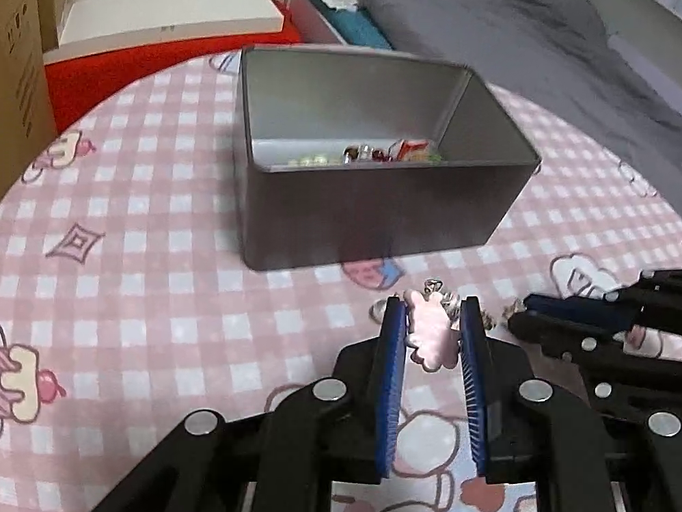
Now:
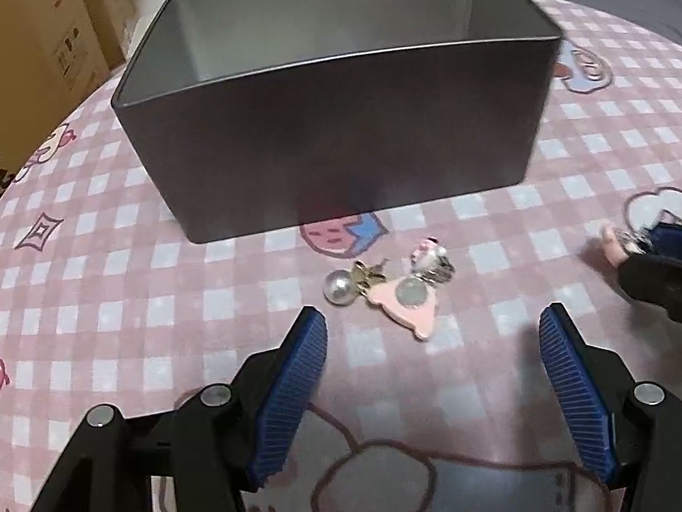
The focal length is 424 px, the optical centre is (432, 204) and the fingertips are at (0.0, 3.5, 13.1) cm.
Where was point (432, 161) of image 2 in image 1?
[429, 226]
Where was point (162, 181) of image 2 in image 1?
[248, 227]
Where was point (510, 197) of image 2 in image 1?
[479, 254]
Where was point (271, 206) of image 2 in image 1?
[317, 248]
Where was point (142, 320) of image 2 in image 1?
[219, 335]
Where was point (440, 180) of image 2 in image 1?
[434, 239]
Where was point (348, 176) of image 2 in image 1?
[375, 233]
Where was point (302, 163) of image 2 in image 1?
[344, 222]
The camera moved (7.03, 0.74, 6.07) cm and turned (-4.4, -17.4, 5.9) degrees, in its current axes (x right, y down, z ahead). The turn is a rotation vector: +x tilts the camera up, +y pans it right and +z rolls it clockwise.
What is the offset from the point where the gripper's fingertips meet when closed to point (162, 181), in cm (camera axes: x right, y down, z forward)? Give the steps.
Match in image 1: (248, 227)
Lens distortion: too large to triangulate
Depth ~ 11.7 cm
Right of the camera ~ -8.7 cm
Down from the camera ~ -0.7 cm
From the fingertips = (right, down, depth) - fingertips = (-8.7, -0.7, 11.7) - (0.0, 3.5, 13.1) = (-8.7, -4.2, -1.4) cm
Between the fingers? no
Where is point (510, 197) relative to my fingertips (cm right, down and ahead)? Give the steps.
Match in image 1: (479, 254)
Lens distortion: small
With the camera's turn undone = (479, 254) rotated by (4.4, 17.4, -5.9) degrees = (621, 211)
Shift in x = 621 - 510 = 111 px
Pixels from centre = 621 - 432 = 189 px
Depth = (focal length * move right - pixels from centre * move ahead) / shift = (424 * 7.03 - 189 * 6.07) / 111 = (2980.72 - 1147.23) / 111 = 1833.49 / 111 = 16.5 cm
Right of the camera = (x - centre x) * depth / focal length = (510 - 432) * 16.5 / 424 = 3.0 cm
Down from the camera = (y - centre y) * depth / focal length = (197 - 204) * 16.5 / 424 = -0.3 cm
From the fingertips = (right, down, depth) - fingertips = (3.0, -0.3, 16.5) - (0.0, 3.5, 13.1) = (3.0, -3.8, 3.4) cm
Between the fingers? no
